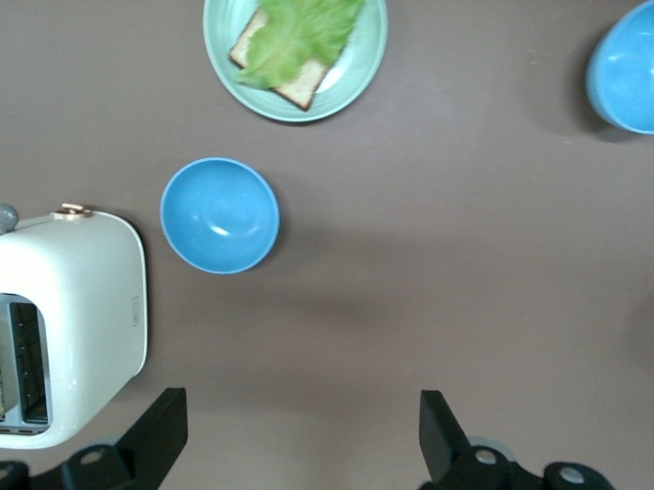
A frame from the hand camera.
(1) Give the depth of the spot at pixel x=543, y=109 relative to the camera. Report lengths in centimeters.
Solution: 47.1cm from the camera.
(2) Based on this photo, what's the distance between the spot at pixel x=596, y=159 and the spot at pixel x=543, y=109 in centimeters?
Solution: approx 9.3cm
(3) I need to know if the spot at pixel x=80, y=19 is closer than 18cm to the camera.
Solution: No
(4) What distance is the spot at pixel x=453, y=218 from the camera at in centimeters?
Solution: About 50.3cm.
(5) From where this photo was taken, how far away is the spot at pixel x=596, y=159 in centimeters?
Solution: The spot at pixel x=596, y=159 sits about 48.4cm away.
(6) Camera distance of the spot at pixel x=64, y=137 in centimeters?
Solution: 48.2cm.
(7) Work out how far the spot at pixel x=624, y=150 is from the spot at pixel x=627, y=231. Report lengths in centimeters.
Solution: It's about 10.3cm.
